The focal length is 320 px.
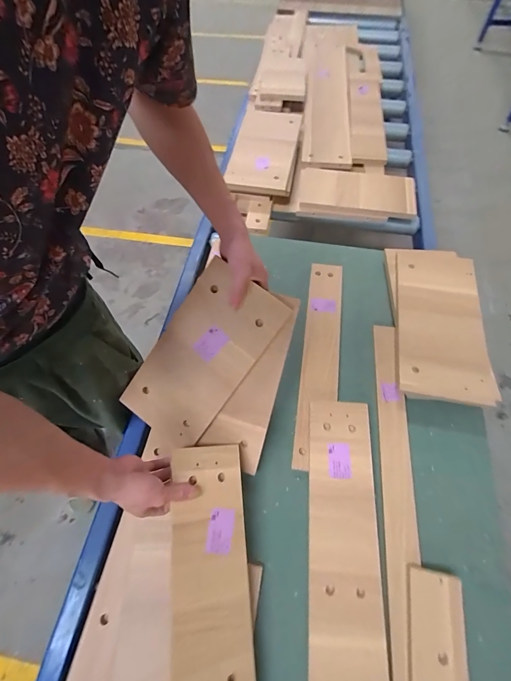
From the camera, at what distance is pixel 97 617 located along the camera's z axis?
20.57 inches

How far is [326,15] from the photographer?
62.52 inches

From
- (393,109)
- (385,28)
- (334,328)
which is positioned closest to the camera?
(334,328)

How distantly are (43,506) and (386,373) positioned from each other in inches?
48.03

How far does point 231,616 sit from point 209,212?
60.7cm

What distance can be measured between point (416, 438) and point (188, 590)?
1.595 ft

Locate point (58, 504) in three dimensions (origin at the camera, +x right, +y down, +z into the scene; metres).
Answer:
(-0.681, 0.564, 1.138)

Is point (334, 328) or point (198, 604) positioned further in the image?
point (334, 328)

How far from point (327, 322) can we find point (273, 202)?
17.14 inches

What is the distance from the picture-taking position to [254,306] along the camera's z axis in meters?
0.55

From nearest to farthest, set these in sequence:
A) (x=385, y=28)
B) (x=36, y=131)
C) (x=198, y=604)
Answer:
(x=36, y=131) → (x=198, y=604) → (x=385, y=28)

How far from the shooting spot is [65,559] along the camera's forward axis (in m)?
1.07

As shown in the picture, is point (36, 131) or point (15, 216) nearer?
point (36, 131)

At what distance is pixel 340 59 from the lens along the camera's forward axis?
129.7 cm

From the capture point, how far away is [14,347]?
0.38 meters

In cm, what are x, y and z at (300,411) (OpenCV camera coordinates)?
(9.2, 14.3, 65.7)

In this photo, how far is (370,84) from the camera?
3.977 ft

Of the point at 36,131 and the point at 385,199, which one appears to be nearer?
the point at 36,131

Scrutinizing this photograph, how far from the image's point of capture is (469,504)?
59.1 centimetres

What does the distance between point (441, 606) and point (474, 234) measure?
1867mm

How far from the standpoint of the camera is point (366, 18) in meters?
1.60

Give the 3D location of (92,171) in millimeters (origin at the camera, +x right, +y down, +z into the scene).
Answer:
(-135, -141, 267)

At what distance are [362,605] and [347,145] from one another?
1185mm
